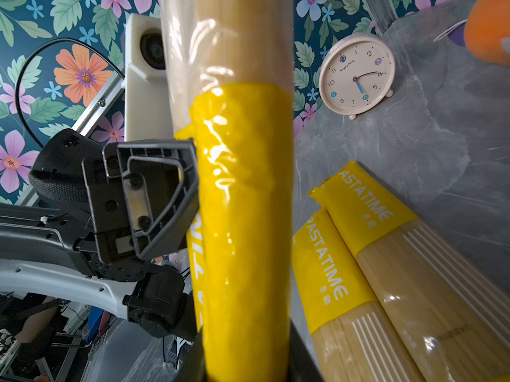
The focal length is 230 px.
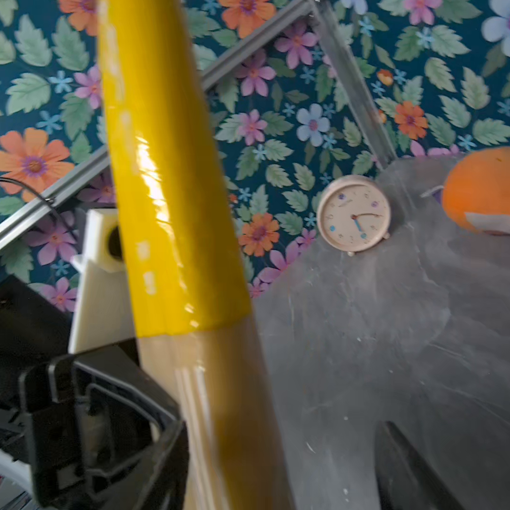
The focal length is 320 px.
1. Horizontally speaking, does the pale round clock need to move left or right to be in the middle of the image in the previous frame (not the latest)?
left
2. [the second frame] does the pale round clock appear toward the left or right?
right
